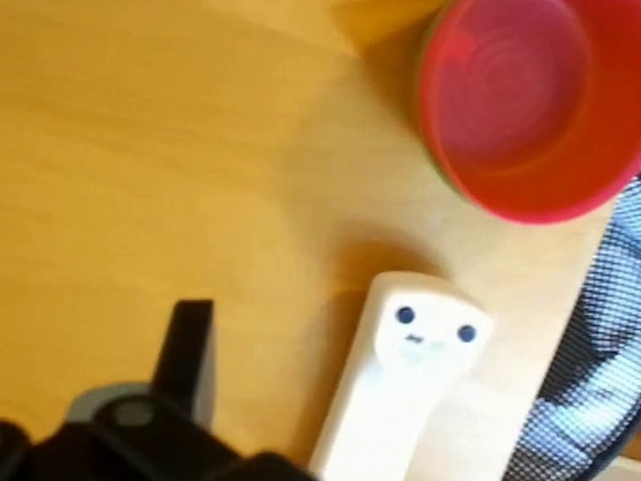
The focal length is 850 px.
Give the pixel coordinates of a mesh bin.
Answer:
[602,345]

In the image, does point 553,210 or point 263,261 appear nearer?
point 553,210

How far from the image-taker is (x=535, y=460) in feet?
3.004

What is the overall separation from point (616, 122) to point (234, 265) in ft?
0.641

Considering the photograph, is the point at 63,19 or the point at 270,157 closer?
the point at 63,19

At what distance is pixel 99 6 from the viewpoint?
1.240ft

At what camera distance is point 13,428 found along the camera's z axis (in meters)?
0.109

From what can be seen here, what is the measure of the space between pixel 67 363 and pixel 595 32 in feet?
0.985

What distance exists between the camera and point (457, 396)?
0.466 meters

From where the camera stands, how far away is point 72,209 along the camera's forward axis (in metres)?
0.397

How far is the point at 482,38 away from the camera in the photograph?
402mm

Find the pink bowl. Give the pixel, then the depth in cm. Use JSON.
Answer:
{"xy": [544, 87], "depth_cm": 41.9}

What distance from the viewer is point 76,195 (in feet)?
1.300

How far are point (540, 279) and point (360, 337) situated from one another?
105 mm

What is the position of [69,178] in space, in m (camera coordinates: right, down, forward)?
(-0.118, -0.029, 0.393)

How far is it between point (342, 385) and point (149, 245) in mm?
122

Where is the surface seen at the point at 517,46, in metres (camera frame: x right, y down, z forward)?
(0.093, -0.092, 0.409)

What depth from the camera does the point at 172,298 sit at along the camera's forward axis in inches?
16.49

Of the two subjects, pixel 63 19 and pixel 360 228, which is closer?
pixel 63 19
